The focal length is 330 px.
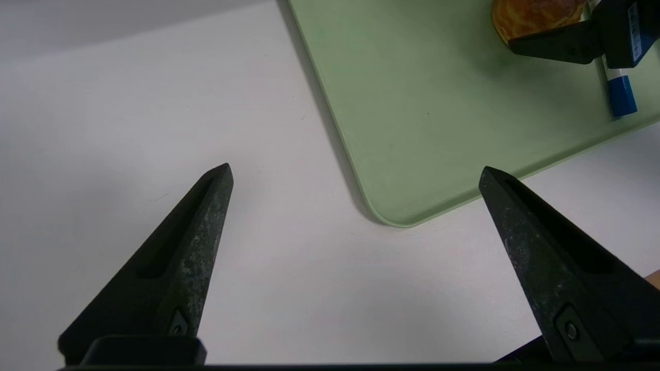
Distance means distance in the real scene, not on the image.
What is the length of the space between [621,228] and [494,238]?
0.474 feet

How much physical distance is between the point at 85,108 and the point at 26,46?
6.2 cm

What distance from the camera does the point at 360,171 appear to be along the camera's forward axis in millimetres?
282

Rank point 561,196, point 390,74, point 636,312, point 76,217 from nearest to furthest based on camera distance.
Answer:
point 636,312
point 76,217
point 390,74
point 561,196

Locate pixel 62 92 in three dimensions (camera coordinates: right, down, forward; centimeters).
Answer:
(-20.1, -7.2, 24.7)

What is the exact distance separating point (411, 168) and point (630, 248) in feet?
0.801

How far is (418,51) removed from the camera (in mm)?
306

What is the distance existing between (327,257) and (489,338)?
16.3cm

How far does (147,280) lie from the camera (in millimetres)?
74

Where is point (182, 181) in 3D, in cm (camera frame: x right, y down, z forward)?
(-11.4, -0.5, 25.7)

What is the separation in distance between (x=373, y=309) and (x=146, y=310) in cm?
23.2

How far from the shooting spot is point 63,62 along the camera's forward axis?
0.819 feet

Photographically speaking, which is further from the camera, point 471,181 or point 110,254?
point 471,181

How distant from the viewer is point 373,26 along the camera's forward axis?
30.0 centimetres

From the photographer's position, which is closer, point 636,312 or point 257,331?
point 636,312

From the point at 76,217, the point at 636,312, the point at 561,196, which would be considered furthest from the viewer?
the point at 561,196

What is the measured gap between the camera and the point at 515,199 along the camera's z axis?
4.03 inches

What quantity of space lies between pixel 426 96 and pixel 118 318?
29.1cm

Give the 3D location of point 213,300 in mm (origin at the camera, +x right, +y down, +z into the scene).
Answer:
(-88, 86, 252)

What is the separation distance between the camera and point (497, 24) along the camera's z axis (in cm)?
31.8

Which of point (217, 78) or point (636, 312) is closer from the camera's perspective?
point (636, 312)

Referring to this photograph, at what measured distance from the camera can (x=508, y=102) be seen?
1.043ft

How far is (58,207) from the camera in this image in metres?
0.239
